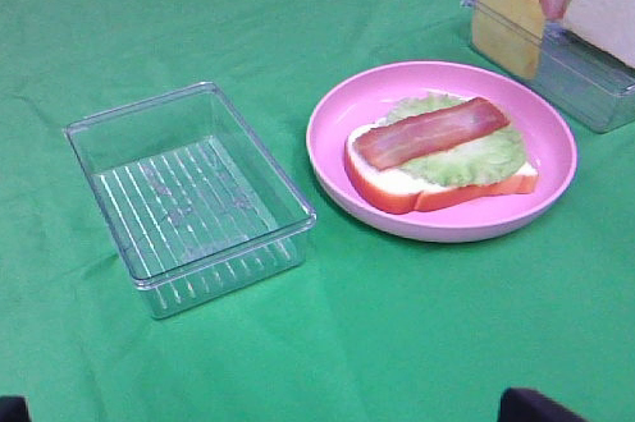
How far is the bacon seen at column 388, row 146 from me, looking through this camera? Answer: Maybe 19.8 inches.
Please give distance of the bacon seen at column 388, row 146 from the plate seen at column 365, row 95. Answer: I'd say 3.7 inches.
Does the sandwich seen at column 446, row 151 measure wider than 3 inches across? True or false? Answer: True
